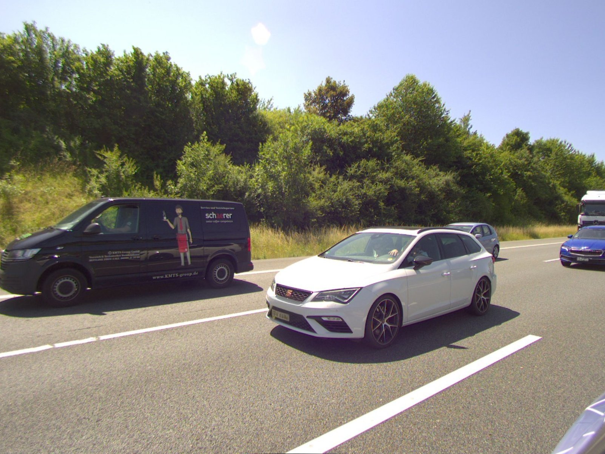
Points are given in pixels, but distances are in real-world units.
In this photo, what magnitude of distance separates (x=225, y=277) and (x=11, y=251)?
12.9 ft

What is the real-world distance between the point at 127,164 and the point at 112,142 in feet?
15.5

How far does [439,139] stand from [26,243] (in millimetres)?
33410

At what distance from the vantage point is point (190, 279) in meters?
7.98

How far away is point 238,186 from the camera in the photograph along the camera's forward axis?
2087 cm

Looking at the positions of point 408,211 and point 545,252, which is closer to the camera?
point 545,252

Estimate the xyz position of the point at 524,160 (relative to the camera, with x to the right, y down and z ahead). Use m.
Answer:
(29.28, -8.42, 49.81)

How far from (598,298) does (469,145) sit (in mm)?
34423

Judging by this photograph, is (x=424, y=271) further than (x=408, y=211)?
No

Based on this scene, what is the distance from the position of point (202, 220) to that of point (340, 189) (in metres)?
16.2

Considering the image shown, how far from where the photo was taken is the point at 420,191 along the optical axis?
94.0ft

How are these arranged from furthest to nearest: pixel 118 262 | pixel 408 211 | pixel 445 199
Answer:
1. pixel 445 199
2. pixel 408 211
3. pixel 118 262

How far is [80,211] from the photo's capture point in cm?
786

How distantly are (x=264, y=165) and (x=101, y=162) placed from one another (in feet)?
29.9

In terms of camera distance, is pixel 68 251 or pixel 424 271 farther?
pixel 68 251

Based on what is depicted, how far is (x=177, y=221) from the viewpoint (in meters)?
7.67

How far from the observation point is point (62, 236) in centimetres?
633

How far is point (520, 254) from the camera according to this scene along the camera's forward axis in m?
17.4

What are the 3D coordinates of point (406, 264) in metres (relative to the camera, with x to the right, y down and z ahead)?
(1.37, 0.47, 4.97)

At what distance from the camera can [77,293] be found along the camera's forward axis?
6545mm

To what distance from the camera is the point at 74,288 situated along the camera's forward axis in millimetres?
6483

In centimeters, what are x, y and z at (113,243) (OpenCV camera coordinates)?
(-348, 28, 685)

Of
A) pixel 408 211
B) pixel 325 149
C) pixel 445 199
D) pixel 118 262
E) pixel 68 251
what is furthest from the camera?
pixel 445 199
